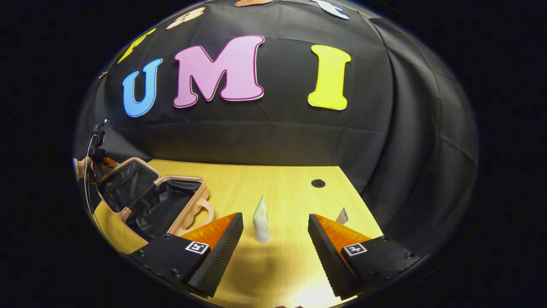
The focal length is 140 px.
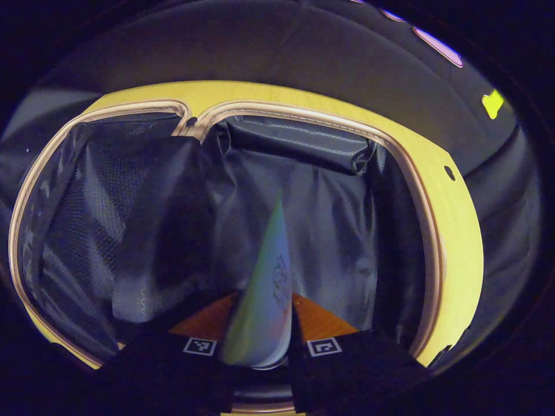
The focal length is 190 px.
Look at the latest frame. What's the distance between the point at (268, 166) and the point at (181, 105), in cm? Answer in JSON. {"estimate_cm": 12}
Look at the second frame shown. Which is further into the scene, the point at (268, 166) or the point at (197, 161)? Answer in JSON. {"estimate": "point at (268, 166)"}
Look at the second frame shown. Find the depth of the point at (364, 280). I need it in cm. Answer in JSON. {"estimate_cm": 18}
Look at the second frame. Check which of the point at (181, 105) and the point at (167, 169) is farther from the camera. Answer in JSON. {"estimate": "point at (181, 105)"}
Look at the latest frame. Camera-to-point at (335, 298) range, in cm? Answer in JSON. {"estimate_cm": 16}
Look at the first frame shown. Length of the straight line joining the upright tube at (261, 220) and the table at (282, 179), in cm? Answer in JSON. {"estimate_cm": 31}
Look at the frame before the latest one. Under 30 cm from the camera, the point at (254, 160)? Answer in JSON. {"estimate": false}
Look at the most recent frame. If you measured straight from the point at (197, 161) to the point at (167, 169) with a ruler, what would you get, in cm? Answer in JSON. {"estimate_cm": 3}
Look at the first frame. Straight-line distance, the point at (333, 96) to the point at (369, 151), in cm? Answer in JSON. {"estimate_cm": 35}
